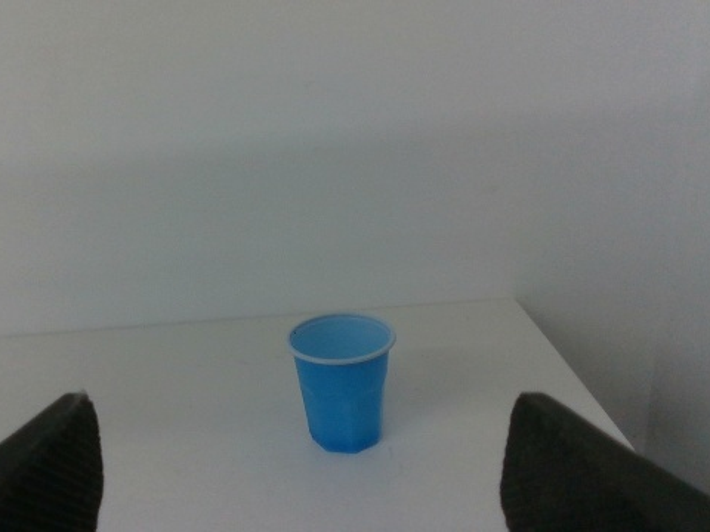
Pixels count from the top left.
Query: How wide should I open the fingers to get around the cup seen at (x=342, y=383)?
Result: Roughly 5.4 cm
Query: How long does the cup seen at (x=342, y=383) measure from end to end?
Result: Roughly 9.2 cm
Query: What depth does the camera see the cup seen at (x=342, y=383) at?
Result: Roughly 41.0 cm
